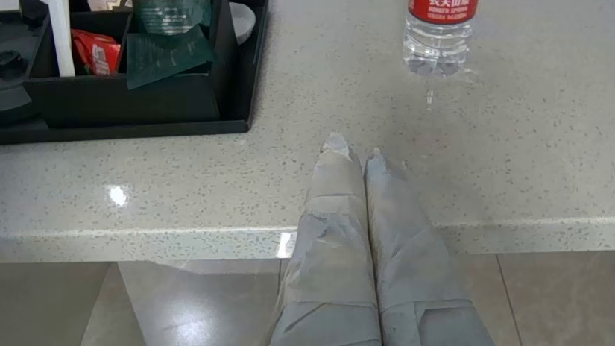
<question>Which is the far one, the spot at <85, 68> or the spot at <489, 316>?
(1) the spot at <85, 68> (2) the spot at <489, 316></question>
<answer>2</answer>
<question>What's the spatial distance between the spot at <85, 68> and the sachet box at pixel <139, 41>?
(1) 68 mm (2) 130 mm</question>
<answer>1</answer>
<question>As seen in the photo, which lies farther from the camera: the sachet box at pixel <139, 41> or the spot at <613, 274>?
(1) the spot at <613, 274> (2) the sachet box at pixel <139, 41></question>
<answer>1</answer>
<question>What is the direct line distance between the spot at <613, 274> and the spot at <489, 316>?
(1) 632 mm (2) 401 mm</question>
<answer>2</answer>
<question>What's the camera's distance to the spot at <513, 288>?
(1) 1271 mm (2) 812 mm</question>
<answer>1</answer>
